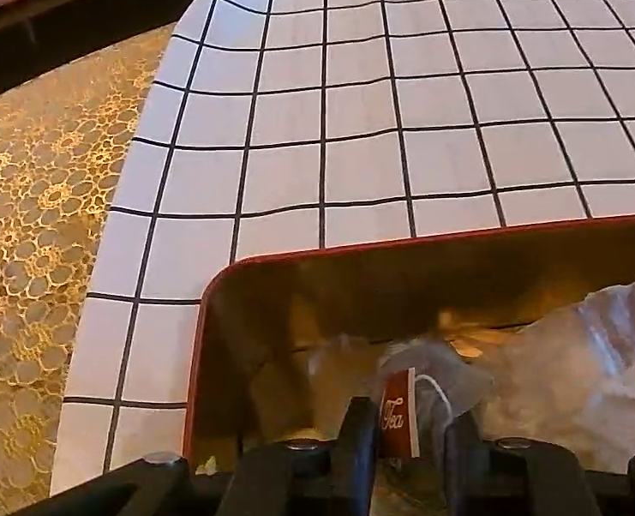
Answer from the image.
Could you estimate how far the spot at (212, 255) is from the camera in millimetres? 279 millimeters.
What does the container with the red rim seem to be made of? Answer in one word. Metal
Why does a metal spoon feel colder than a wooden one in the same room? Metal conducts heat away from your hand faster than wood does.
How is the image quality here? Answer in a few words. Warmly lit and slightly soft
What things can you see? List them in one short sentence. I can see a red-rimmed tin with clear plastic wrapping inside, a tea bag tag on a string, a white and black checked cloth, a gold patterned surface and my dark gripper.
